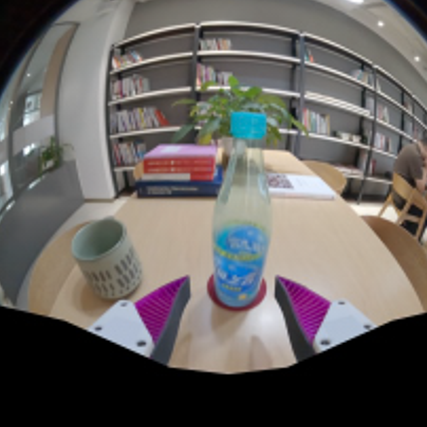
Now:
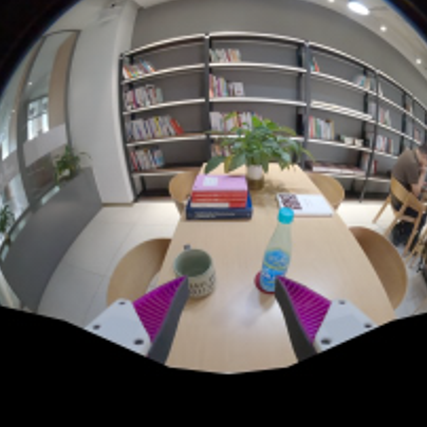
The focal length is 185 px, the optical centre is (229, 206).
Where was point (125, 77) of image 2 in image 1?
[114, 67]
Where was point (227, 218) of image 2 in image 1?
[188, 196]
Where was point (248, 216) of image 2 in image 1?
[216, 193]
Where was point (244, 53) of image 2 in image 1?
[235, 43]
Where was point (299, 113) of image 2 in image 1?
[292, 106]
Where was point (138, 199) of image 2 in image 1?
[119, 195]
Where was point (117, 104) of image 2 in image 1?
[103, 95]
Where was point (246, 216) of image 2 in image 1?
[213, 193]
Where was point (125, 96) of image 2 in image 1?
[113, 86]
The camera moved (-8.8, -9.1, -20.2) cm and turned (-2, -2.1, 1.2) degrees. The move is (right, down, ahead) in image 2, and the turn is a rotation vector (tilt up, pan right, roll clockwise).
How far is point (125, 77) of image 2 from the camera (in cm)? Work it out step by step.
Match in image 1: (114, 67)
Lens distortion: too large to triangulate
Estimated depth ≈ 151.2 cm
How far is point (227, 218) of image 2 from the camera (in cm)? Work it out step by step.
Match in image 1: (188, 196)
Lens distortion: small
With the camera's turn undone = (188, 196) rotated by (2, 2.1, -1.2) degrees = (195, 190)
Shift in x = 195 − 227 = -32 px
Pixels from centre = 195 − 229 = -34 px
Depth = (focal length × move right − pixels from centre × move ahead) ÷ shift = (185 × (-8.8) − (-34) × (-20.2)) ÷ (-32) = (-1628 − 686.8) ÷ (-32) = -2314.8 ÷ (-32) = 72.3 cm
